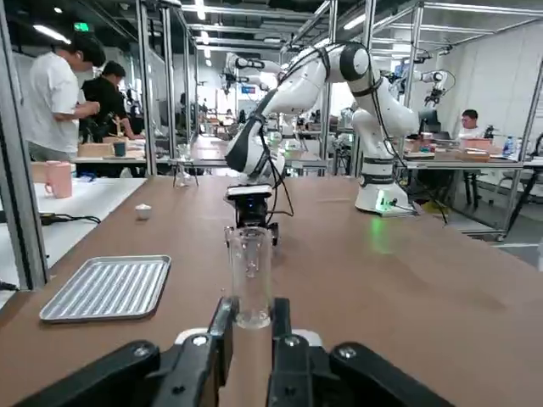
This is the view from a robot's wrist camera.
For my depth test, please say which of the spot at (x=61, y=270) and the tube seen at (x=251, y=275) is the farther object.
Looks like the spot at (x=61, y=270).
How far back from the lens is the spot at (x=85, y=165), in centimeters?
The depth is 242.6 cm.
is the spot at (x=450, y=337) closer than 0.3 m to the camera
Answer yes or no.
No.
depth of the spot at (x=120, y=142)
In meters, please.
I'd estimate 2.545 m.
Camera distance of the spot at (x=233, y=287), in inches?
Roughly 5.8 in.
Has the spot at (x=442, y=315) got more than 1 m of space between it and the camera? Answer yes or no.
No.
